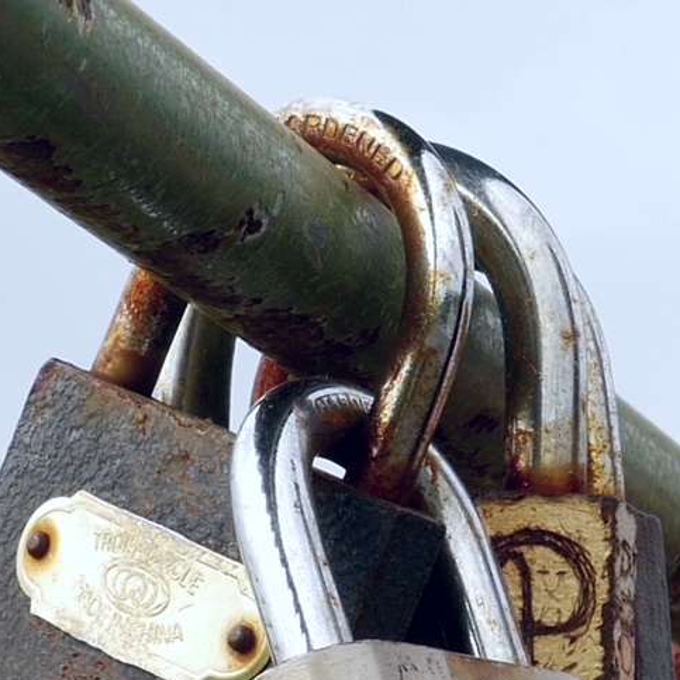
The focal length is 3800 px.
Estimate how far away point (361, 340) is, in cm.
49.4
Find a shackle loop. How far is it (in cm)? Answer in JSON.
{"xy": [300, 539], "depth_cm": 45.4}
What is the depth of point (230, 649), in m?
0.46
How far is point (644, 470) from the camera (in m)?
0.58
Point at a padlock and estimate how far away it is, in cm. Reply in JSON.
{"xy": [149, 562], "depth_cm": 47.1}
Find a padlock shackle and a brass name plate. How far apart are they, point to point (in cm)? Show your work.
Padlock shackle: pixel (425, 276), depth ≈ 48.6 cm
Brass name plate: pixel (141, 592), depth ≈ 46.9 cm
Difference in the image plane ≈ 5.3 cm
Depth difference = 48.6 − 46.9 = 1.7 cm
Total distance = √(difference in the image plane² + depth difference²) = √(5.3² + 1.7²) = 5.6 cm
